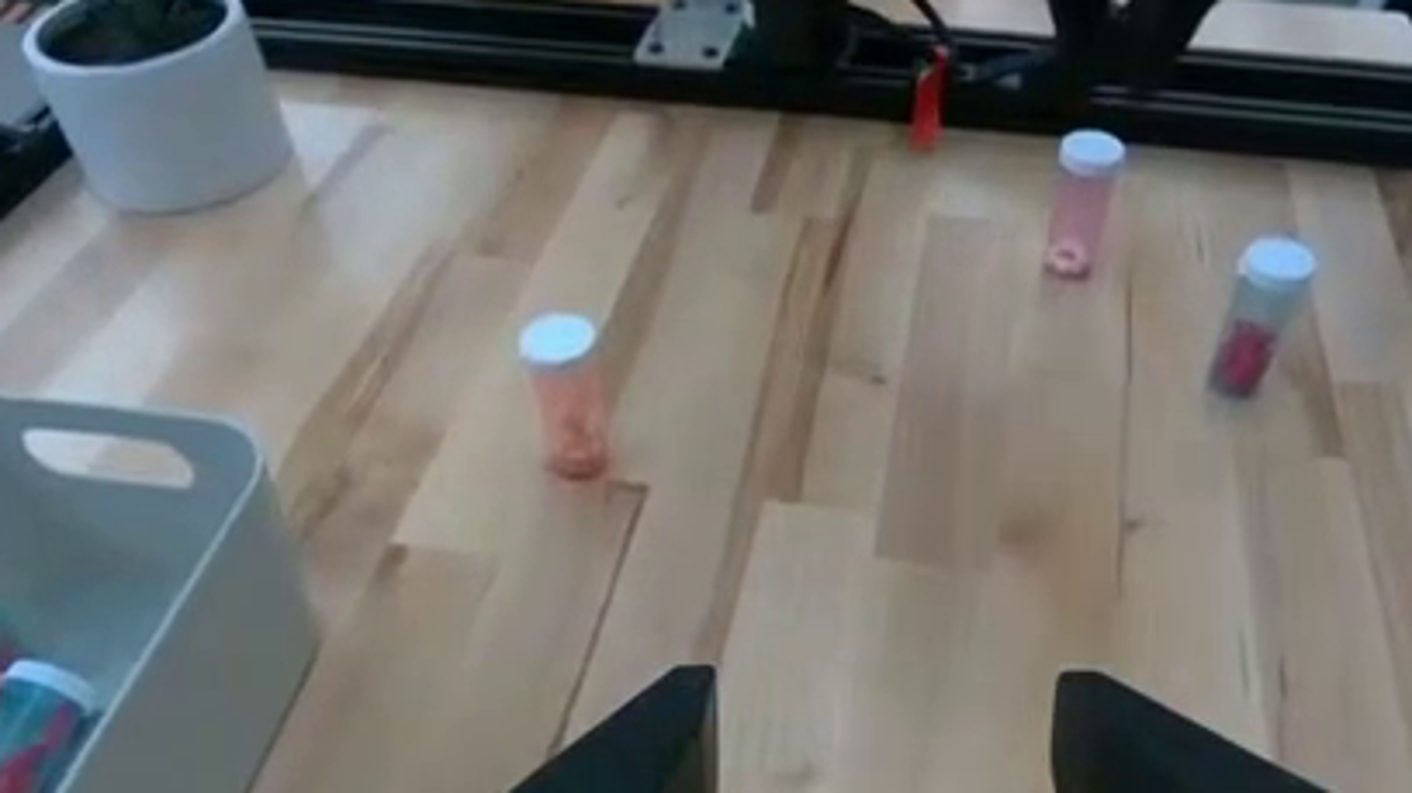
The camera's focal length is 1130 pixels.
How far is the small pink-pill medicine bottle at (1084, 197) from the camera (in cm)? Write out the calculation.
Physical size ≈ 6.4 cm
Edges: (1074, 279), (1094, 131)
Size in pixels = √((1094 − 1074)² + (279 − 131)²) = 149 px
Distance = focal length × physical size / size in pixels = 1130 × 6.4 / 149 = 48.5 cm
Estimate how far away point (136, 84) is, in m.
0.498
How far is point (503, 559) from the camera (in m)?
0.405
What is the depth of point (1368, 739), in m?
0.356
